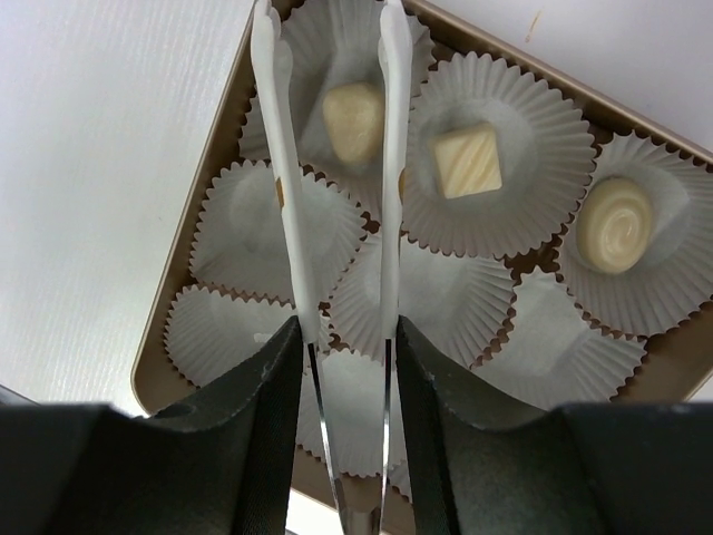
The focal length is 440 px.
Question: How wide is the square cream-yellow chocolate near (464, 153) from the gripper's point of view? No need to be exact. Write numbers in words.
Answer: Two centimetres.

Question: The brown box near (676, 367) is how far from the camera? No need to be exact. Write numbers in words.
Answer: Sixteen centimetres.

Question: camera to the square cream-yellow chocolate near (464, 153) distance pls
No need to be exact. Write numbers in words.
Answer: Seventeen centimetres.

